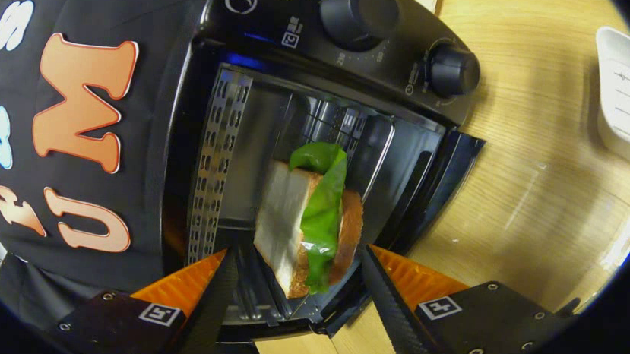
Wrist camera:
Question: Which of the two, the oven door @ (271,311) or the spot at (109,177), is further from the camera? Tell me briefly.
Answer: My answer is the spot at (109,177).

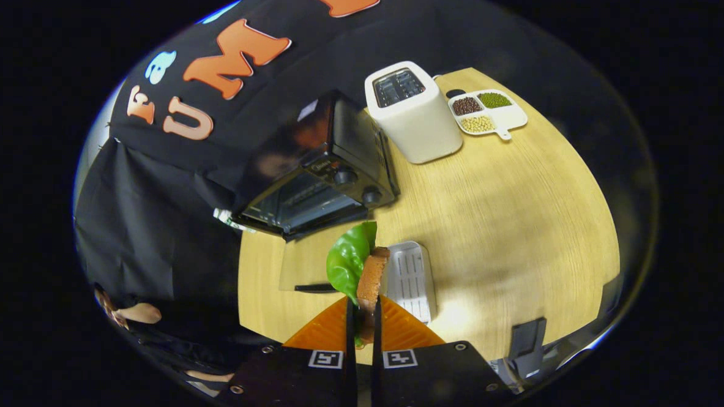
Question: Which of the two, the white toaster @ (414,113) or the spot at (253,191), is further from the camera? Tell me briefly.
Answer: My answer is the spot at (253,191).

